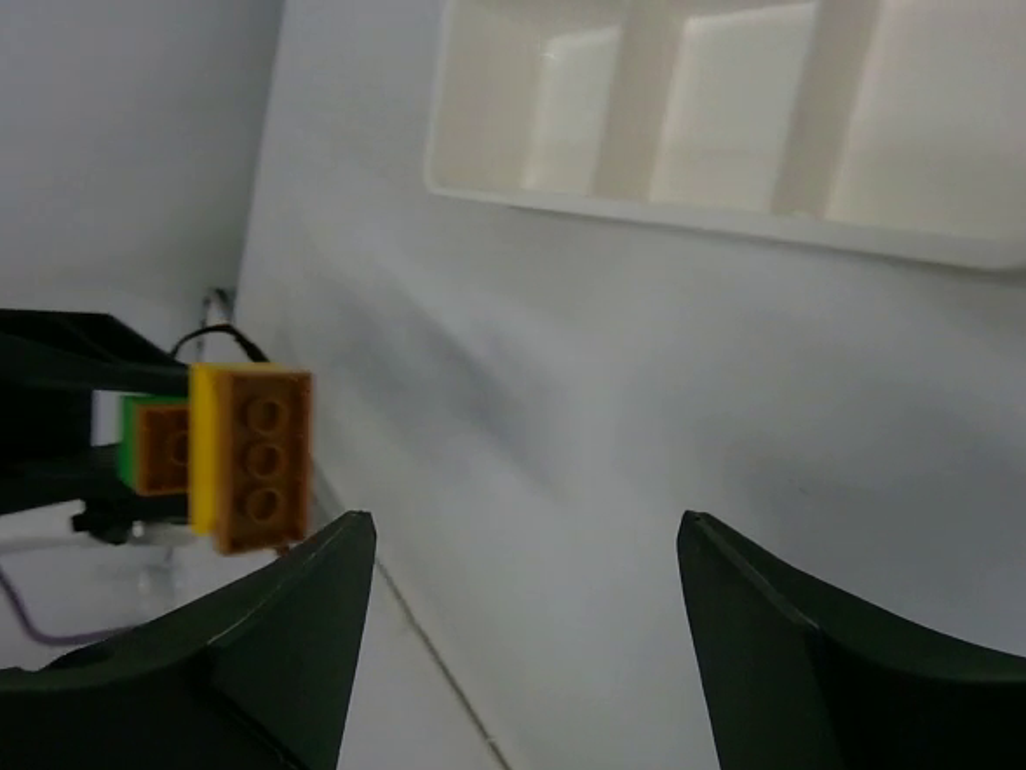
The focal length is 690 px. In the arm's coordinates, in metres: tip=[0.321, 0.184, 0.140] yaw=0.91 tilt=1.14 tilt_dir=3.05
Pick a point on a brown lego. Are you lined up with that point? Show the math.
Brown lego: pixel (265, 405)
Going straight down, the gripper lands at: (843, 490)
Gap right in the image ≈ -0.120 m
Gap up in the image ≈ 0.031 m
Image right, in the arm's axes = (cos(yaw), sin(yaw)) = (cos(0.91), sin(0.91)) = (0.614, 0.790)
Image up, in the arm's axes = (-sin(yaw), cos(yaw)) = (-0.790, 0.614)
Move = gap right × image right + gap up × image up = -0.120 × (0.614, 0.790) + 0.031 × (-0.790, 0.614) = (-0.098, -0.076) m
Target = tip + move = (0.321, 0.184) + (-0.098, -0.076) = (0.223, 0.108) m
Length of the move = √((-0.098)² + (-0.076)²) = 0.124 m
Lined up (within 0.02 m)? 0.124 ≥ 0.02, so no
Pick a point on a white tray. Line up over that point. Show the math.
White tray: pixel (911, 129)
Going straight down, the gripper lands at: (843, 490)
Gap right in the image ≈ 0.029 m
Gap up in the image ≈ 0.120 m
Image right, in the arm's axes = (cos(yaw), sin(yaw)) = (cos(0.91), sin(0.91)) = (0.614, 0.790)
Image up, in the arm's axes = (-sin(yaw), cos(yaw)) = (-0.790, 0.614)
Move = gap right × image right + gap up × image up = 0.029 × (0.614, 0.790) + 0.120 × (-0.790, 0.614) = (-0.077, 0.097) m
Target = tip + move = (0.321, 0.184) + (-0.077, 0.097) = (0.244, 0.281) m
Length of the move = √((-0.077)² + 0.097²) = 0.124 m
Lined up already (within 0.02 m)? 0.124 ≥ 0.02, so no
